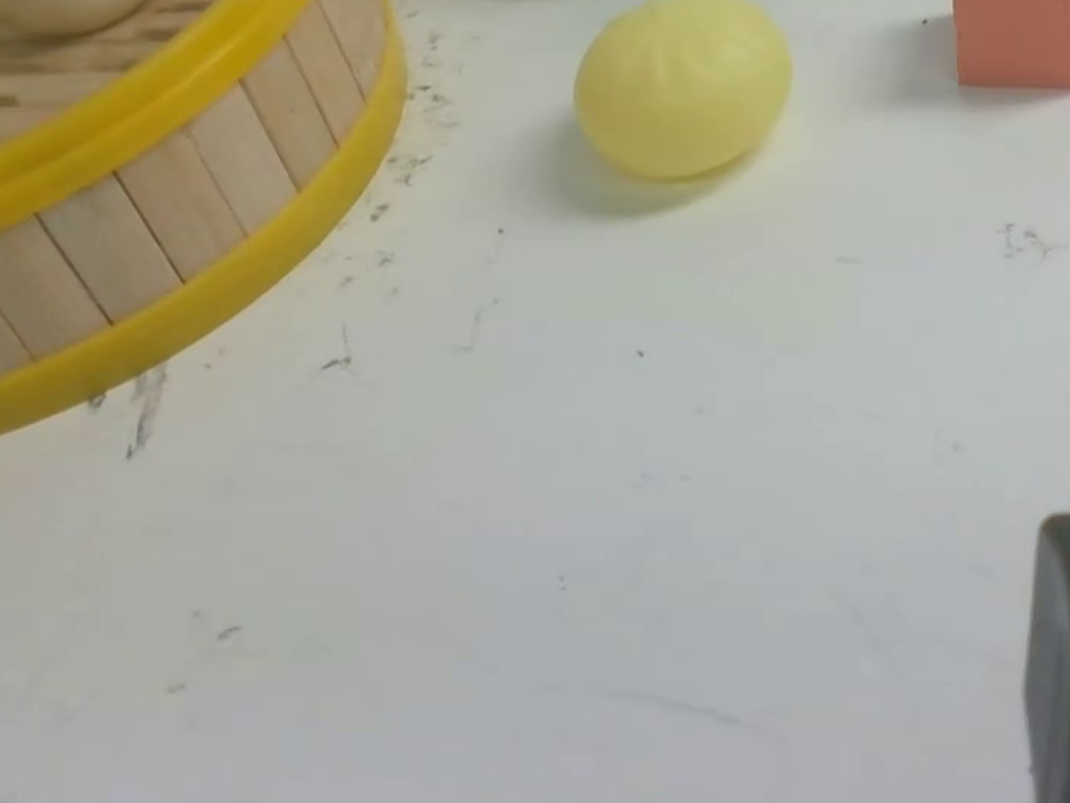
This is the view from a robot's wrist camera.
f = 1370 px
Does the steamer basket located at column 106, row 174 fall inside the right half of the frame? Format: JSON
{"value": "no"}
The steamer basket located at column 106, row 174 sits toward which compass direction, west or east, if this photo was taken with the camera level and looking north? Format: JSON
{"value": "west"}
